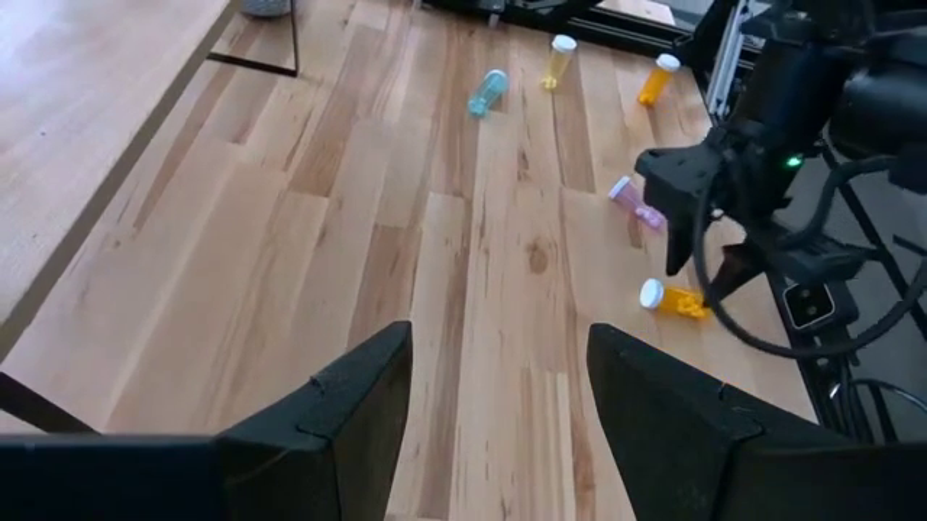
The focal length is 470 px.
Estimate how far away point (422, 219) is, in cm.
43.2
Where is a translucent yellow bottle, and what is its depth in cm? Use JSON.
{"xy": [565, 44], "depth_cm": 54.0}
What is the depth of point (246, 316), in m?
0.349
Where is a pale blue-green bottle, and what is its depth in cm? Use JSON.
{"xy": [494, 86], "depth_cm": 53.3}
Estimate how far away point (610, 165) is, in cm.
52.9
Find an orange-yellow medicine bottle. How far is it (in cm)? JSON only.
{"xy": [668, 62], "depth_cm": 57.0}
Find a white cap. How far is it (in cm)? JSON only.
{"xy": [652, 290], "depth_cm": 42.5}
